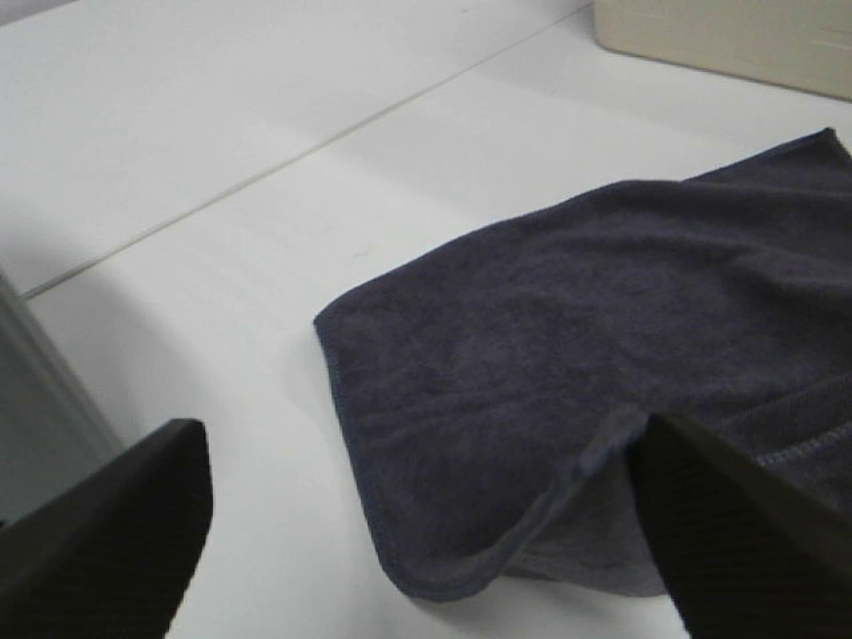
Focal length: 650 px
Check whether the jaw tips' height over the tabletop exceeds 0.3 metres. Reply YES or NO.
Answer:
NO
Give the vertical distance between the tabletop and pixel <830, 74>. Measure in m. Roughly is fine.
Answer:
0.02 metres
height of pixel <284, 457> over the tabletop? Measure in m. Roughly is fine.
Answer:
0.00 metres
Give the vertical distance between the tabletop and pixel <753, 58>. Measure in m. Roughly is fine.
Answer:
0.02 metres
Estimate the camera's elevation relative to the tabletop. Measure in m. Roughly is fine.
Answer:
0.25 metres
